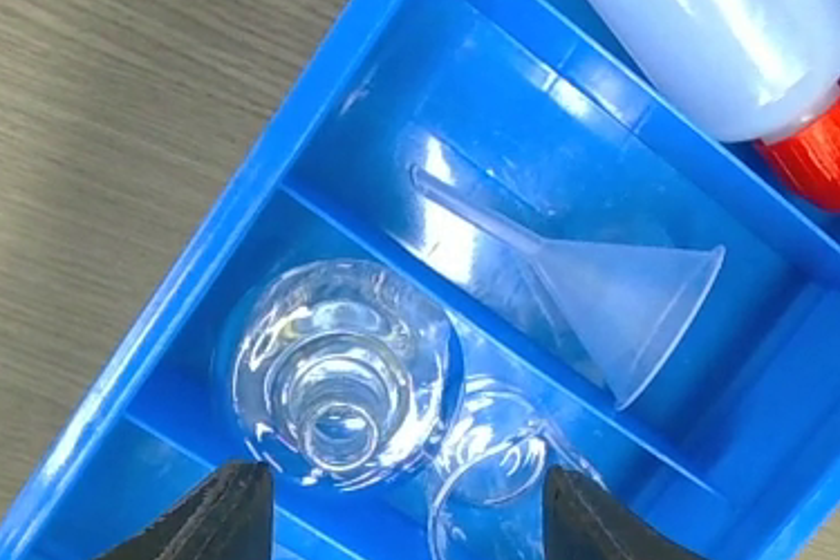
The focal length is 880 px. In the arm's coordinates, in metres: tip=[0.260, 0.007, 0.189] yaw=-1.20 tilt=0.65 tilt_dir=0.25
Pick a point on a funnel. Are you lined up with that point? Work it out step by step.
Funnel: pixel (630, 299)
Where the gripper would land if lowered straight down: (372, 332)
Gap right in the picture ≈ 0.093 m
Gap up in the picture ≈ 0.004 m
Picture right, in the arm's axes = (cos(yaw), sin(yaw)) = (cos(-1.20), sin(-1.20)) = (0.362, -0.932)
Picture up, in the arm's axes = (-sin(yaw), cos(yaw)) = (0.932, 0.362)
Move = gap right × picture right + gap up × picture up = 0.093 × (0.362, -0.932) + 0.004 × (0.932, 0.362) = (0.037, -0.085) m
New position = tip + move = (0.260, 0.007) + (0.037, -0.085) = (0.297, -0.078) m
Distance to move = √(0.037² + (-0.085)²) = 0.093 m
Lined up (within 0.02 m)? 0.093 ≥ 0.02, so no
